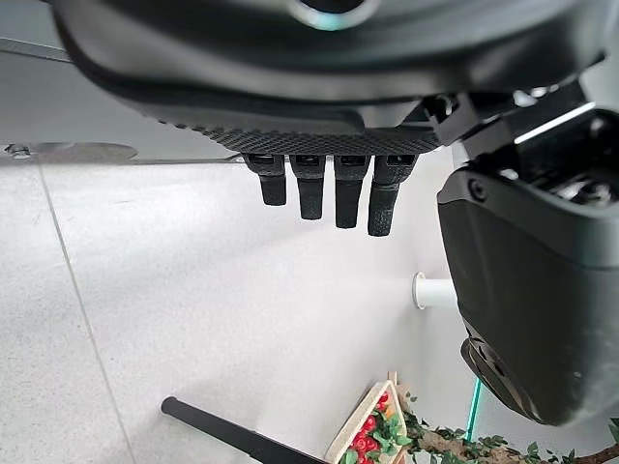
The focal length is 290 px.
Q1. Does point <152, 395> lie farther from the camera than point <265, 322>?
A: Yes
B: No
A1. B

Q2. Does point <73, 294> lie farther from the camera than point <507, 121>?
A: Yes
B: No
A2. A

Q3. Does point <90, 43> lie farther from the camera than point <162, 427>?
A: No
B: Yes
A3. A

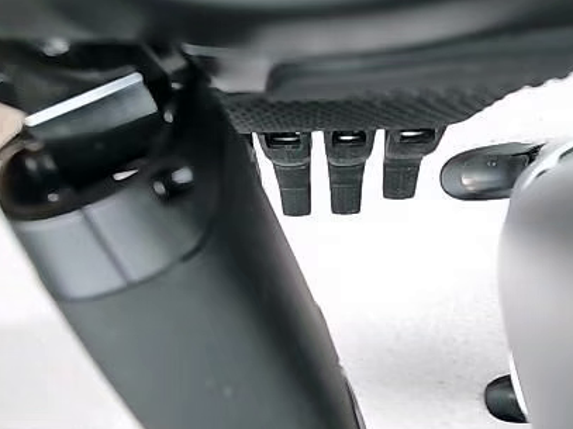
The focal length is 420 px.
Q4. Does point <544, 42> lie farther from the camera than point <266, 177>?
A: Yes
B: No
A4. B

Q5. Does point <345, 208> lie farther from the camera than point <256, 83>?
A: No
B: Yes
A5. B

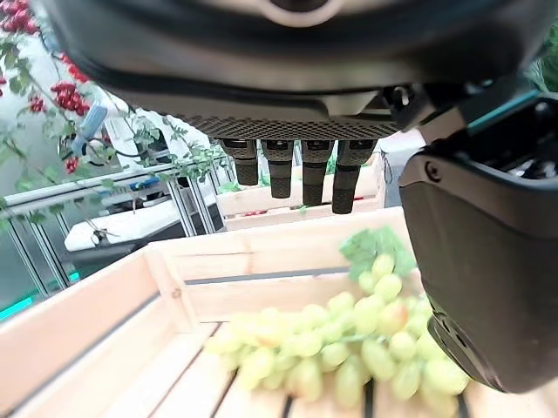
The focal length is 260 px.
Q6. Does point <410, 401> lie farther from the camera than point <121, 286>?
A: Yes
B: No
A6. B

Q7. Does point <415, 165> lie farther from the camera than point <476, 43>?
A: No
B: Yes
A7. B

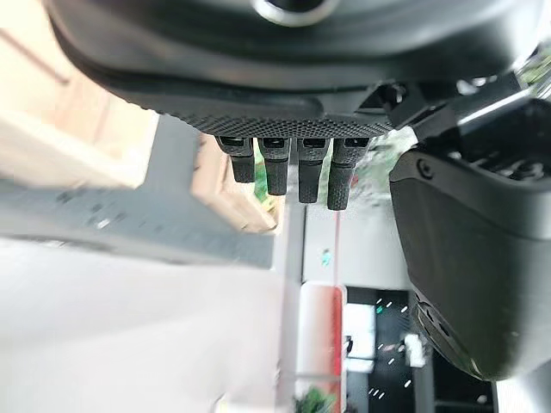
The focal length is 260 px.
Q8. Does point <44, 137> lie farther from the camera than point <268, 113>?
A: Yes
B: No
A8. A

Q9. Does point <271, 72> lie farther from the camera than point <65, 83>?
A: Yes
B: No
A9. B

